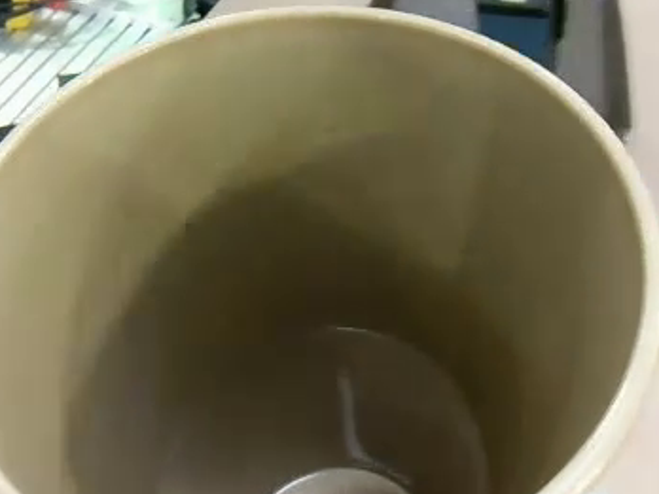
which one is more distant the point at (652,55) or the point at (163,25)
The point at (163,25)

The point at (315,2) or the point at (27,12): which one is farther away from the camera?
The point at (27,12)

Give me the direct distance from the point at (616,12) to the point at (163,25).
Roughly 60.5 cm

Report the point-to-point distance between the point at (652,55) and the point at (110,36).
Roughly 71.1 cm

